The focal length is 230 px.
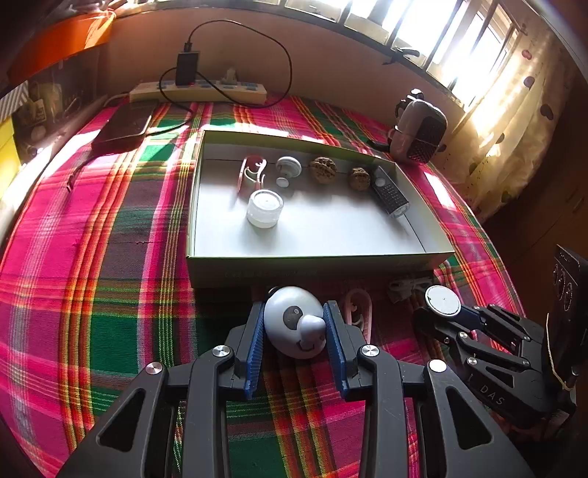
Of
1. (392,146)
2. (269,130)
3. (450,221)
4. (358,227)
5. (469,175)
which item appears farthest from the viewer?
(469,175)

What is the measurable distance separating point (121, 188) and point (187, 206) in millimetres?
77

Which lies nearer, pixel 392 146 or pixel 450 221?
pixel 450 221

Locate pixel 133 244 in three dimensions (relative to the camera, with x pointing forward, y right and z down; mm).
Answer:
(138, -119, -4)

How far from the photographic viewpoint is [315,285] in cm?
16.3

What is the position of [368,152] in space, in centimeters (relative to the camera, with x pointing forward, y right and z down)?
(35.0, 12.9, -16.8)

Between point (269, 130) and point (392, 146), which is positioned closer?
point (269, 130)

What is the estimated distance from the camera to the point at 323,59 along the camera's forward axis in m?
0.383

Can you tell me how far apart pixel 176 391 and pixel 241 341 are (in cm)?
3.4

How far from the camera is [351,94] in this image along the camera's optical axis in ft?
1.542

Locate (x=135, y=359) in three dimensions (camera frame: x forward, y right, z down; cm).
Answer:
(9.8, -9.4, 6.5)

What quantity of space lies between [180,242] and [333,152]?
0.188 meters

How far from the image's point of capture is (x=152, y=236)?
0.147 meters

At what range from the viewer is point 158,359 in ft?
0.339

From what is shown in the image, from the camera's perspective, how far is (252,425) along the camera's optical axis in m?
0.098

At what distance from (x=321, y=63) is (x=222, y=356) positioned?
57.6cm

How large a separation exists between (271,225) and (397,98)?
0.588 meters

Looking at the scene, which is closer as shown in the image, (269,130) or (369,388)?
(369,388)

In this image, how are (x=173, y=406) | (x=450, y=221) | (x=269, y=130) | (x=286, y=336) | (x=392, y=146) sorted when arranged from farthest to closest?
(x=392, y=146) → (x=450, y=221) → (x=269, y=130) → (x=286, y=336) → (x=173, y=406)

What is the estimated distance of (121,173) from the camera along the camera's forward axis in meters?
0.169

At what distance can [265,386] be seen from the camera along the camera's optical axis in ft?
0.377

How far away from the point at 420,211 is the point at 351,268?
0.149m

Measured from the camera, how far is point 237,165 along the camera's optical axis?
0.216 meters
